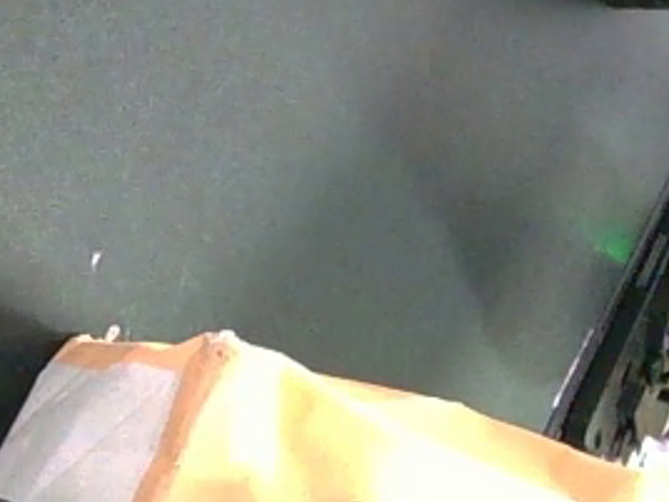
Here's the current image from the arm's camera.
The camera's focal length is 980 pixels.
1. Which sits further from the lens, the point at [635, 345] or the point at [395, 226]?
the point at [635, 345]
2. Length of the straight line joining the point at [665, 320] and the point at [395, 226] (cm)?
approximately 23.5 cm
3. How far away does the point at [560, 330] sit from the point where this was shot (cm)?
approximately 41.7 cm
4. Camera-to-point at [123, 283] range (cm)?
approximately 19.5 cm
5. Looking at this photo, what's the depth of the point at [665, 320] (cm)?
approximately 47.5 cm
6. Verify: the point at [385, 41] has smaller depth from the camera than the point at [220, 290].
no
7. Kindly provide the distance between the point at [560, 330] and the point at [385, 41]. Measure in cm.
approximately 19.4 cm
